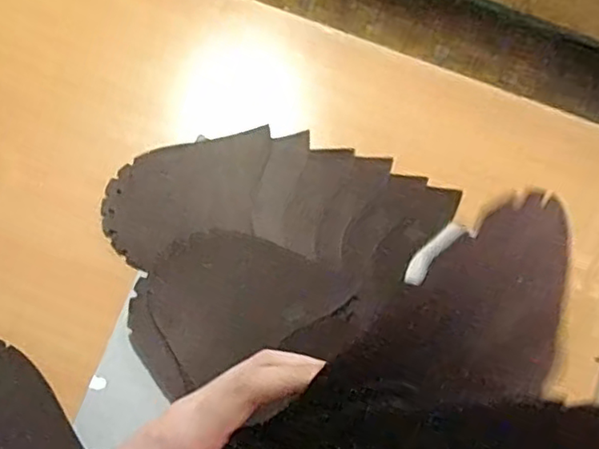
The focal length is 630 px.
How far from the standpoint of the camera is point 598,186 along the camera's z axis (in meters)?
0.965

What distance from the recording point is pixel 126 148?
906mm

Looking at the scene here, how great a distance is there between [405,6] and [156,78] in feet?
3.436

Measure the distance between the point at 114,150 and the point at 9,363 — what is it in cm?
34.8

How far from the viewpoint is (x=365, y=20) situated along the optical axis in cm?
187.4

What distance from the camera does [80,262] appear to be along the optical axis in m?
0.809

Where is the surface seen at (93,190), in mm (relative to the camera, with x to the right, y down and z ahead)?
(-291, -47, 859)

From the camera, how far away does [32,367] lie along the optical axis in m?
0.697

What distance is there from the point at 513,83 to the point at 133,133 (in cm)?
126.2

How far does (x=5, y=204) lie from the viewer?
2.604ft

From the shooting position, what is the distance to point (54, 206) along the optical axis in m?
0.826

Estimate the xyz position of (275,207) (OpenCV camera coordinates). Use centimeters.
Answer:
(-3.7, -1.7, 81.3)

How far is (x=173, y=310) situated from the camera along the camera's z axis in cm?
75.1

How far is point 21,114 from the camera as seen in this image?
0.841 m

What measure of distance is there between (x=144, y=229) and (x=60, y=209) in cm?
13.6

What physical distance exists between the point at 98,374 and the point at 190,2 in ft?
1.975

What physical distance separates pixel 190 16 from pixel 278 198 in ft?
1.212

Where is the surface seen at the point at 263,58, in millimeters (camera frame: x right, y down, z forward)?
(-66, -244, 1013)
